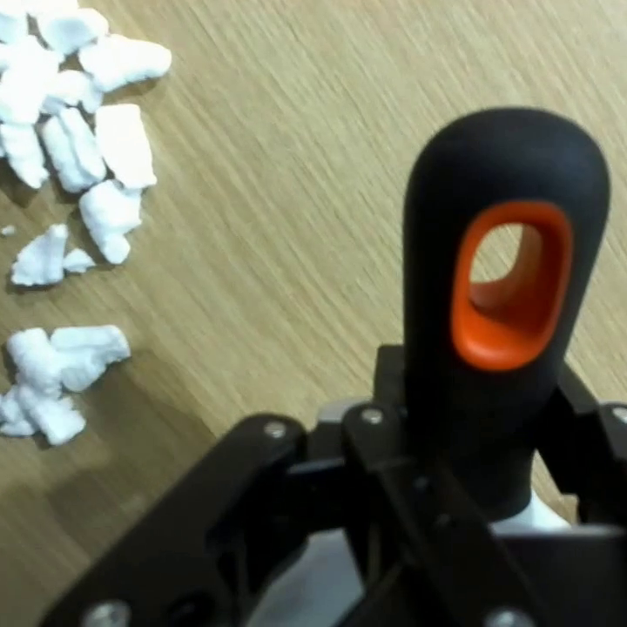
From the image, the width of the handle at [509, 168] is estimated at 3 cm.
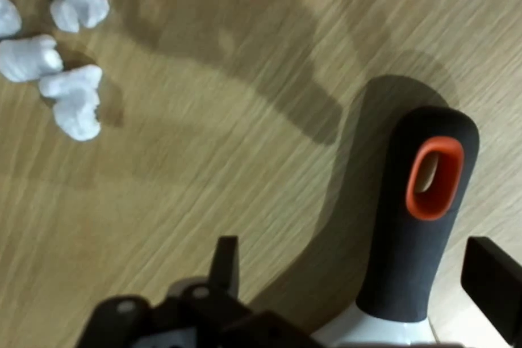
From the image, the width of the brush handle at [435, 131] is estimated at 3 cm.
